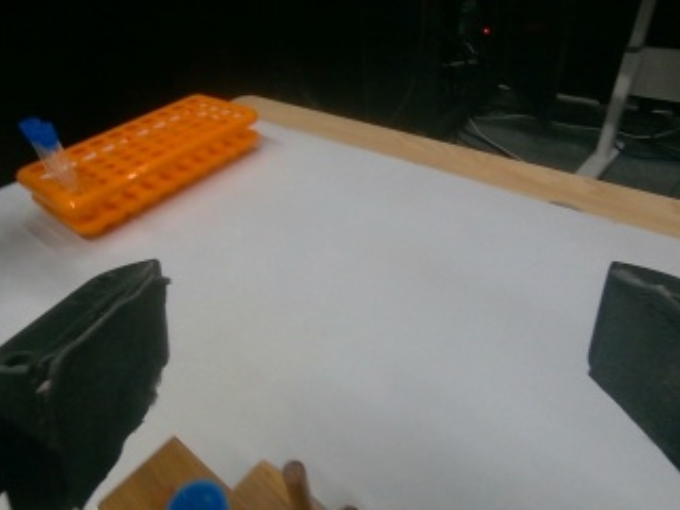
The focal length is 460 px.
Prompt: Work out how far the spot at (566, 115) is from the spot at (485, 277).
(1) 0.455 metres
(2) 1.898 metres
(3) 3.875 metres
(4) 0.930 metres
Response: 2

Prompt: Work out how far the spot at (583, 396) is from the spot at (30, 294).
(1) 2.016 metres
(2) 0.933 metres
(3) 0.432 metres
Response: 3

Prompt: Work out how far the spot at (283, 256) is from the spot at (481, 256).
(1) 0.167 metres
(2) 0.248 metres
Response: 1

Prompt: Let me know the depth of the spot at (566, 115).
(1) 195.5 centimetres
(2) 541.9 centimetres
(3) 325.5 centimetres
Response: 1

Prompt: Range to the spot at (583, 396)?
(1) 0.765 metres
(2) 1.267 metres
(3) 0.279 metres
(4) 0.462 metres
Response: 3

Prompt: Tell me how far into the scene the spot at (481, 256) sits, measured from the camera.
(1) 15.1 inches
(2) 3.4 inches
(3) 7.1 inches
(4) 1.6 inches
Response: 1

